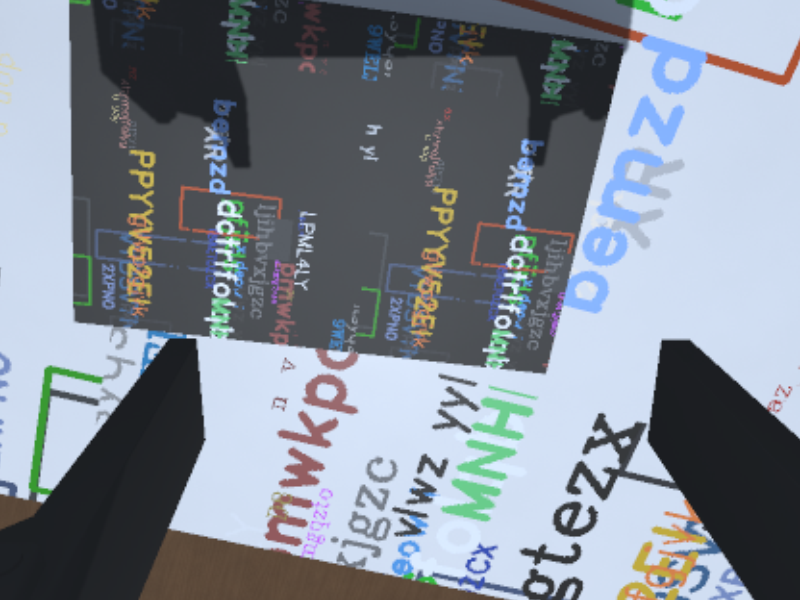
relative position of the book wrt fingertips in gripper coords
[A] left: 3 cm, then down: 2 cm, then forward: 11 cm
[B] right: 3 cm, then up: 2 cm, then forward: 11 cm
[C] left: 3 cm, then up: 2 cm, then forward: 11 cm
[D] right: 3 cm, then down: 2 cm, then forward: 11 cm
Answer: [C]
From the wrist camera, does point (89, 2) show up left or right of the gripper?
[A] right
[B] left
Answer: [B]
I want to know the distance between the gripper fingertips and point (697, 200).
[A] 26 cm
[B] 17 cm
Answer: [B]
If I want the jaws centered on point (89, 2) vertically in the wrist view, how far up or down do I go?
[A] down: 7 cm
[B] up: 7 cm
Answer: [B]
